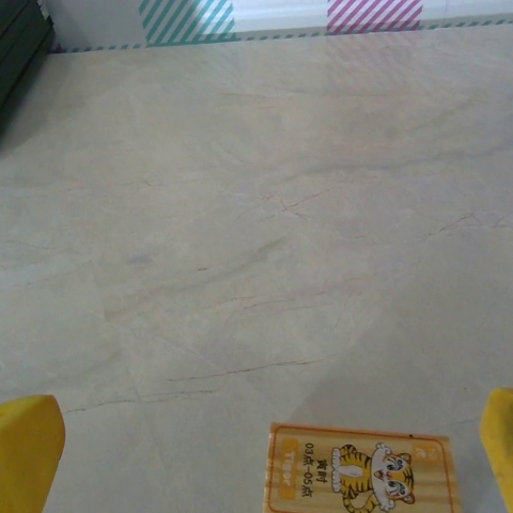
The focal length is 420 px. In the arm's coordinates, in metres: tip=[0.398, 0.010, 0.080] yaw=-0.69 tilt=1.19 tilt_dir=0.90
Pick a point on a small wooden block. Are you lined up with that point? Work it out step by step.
Small wooden block: pixel (323, 469)
Spot straight below the gripper: (278, 483)
Offset right in the image: about 0.014 m
Offset up in the image: about 0.004 m
Image right, in the arm's axes = (cos(yaw), sin(yaw)) = (cos(-0.69), sin(-0.69)) = (0.771, -0.637)
Image up, in the arm's axes = (-sin(yaw), cos(yaw)) = (0.637, 0.771)
Move = offset right * image right + offset up * image up = 0.014 * (0.771, -0.637) + 0.004 * (0.637, 0.771) = (0.013, -0.006) m
Goal = tip + move = (0.398, 0.010) + (0.013, -0.006) = (0.411, 0.004) m
Distance to move = sqrt(0.013^2 + (-0.006)^2) = 0.014 m
Lined up (within 0.02 m)? 0.014 < 0.02, so yes
